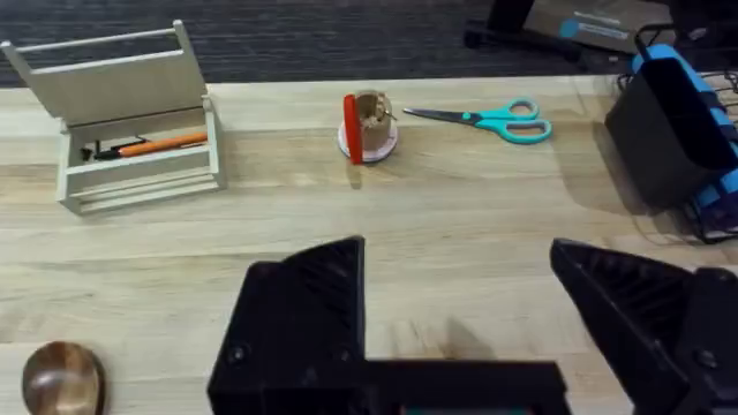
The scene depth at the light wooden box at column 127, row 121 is 54.1 centimeters.
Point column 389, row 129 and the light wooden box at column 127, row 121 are 33.7 centimeters apart.
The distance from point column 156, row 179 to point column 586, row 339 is 55.2 centimeters.
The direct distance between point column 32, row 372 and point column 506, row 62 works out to 187.0 centimeters.
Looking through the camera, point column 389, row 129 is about 53.9 centimeters away.
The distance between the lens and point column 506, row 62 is 181.9 centimeters.
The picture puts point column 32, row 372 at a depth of 42.3 centimeters.
